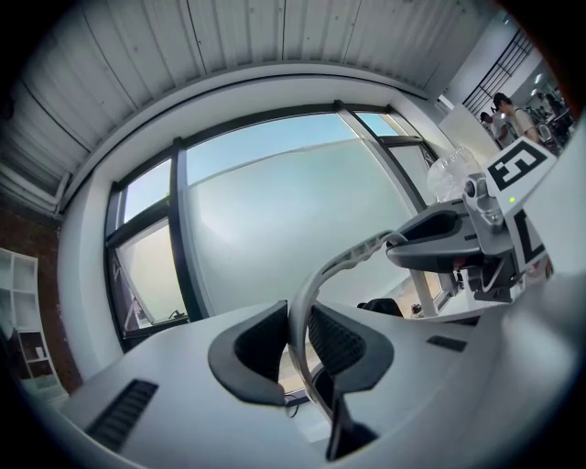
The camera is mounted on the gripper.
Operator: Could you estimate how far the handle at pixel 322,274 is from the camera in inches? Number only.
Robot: 3.8
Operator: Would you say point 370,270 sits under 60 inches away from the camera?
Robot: Yep.
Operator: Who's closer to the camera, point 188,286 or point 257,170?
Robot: point 188,286
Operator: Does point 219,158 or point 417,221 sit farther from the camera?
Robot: point 219,158
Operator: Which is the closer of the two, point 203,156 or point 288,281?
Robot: point 288,281
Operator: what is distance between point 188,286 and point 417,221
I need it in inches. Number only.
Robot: 35.4
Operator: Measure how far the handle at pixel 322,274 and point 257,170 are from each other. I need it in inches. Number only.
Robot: 39.2
